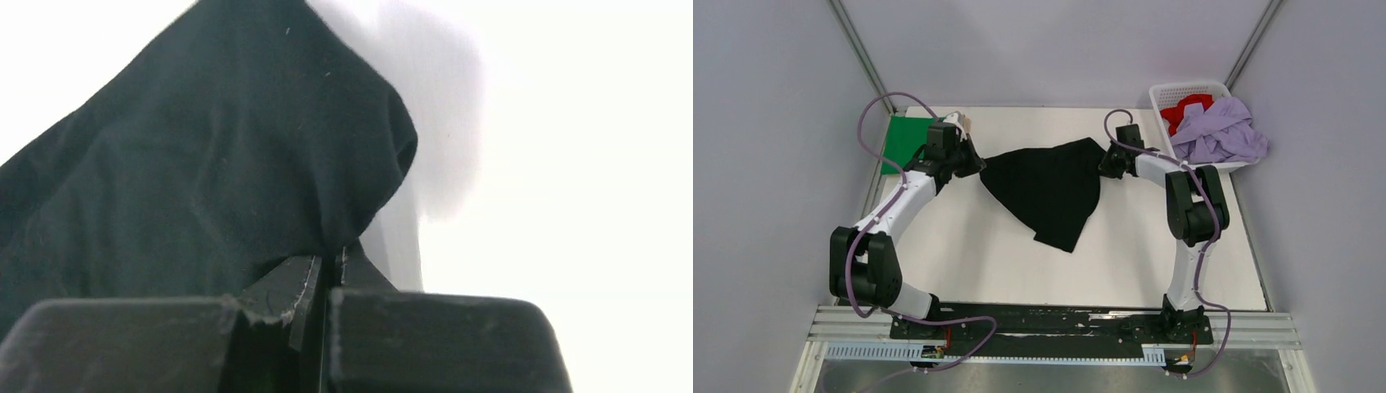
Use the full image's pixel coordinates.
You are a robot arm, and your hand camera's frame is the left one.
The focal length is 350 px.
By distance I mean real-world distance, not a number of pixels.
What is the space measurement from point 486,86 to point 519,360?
5.53 inches

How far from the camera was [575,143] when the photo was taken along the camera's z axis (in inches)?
5.50

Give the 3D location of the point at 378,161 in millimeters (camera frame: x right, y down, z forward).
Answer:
(14, -13, 136)

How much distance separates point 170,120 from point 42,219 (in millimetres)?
109

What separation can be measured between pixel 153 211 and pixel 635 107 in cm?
22.2

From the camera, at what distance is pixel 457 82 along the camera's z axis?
0.153 metres

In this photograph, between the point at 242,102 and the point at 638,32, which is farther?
the point at 242,102

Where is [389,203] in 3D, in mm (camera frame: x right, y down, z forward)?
(24, 5, 181)

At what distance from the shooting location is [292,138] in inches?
5.80

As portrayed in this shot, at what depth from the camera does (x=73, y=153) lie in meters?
0.211

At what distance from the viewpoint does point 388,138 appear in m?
0.136

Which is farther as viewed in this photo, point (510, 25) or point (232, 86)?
point (232, 86)

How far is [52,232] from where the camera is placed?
207 millimetres

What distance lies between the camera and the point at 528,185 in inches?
5.93

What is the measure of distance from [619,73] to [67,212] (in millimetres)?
282

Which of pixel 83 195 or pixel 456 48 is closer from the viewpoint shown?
pixel 456 48

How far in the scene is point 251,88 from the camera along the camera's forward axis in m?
0.160
